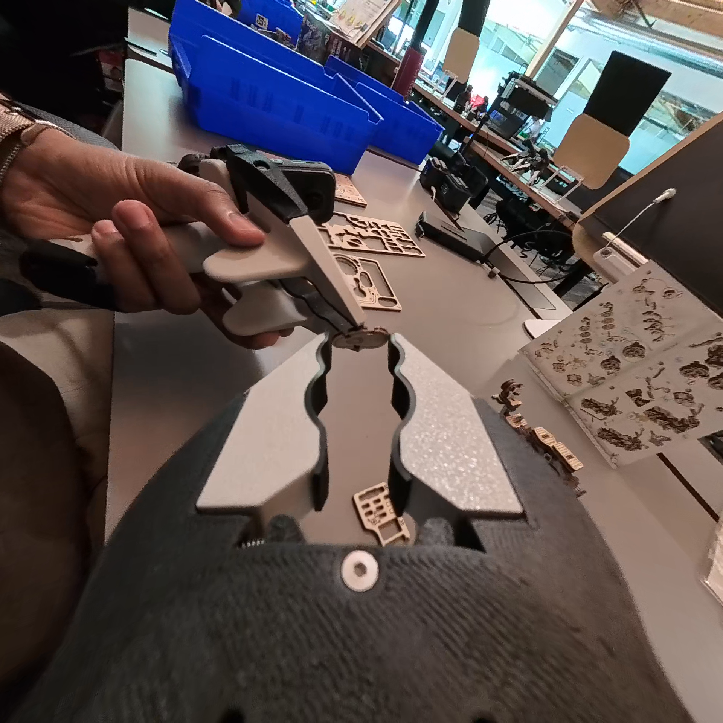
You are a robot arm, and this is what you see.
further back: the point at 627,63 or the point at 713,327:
The point at 627,63
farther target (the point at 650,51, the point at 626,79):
The point at 650,51
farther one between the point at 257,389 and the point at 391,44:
The point at 391,44
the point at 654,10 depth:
4.43 m
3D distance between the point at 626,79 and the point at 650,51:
5.43 m
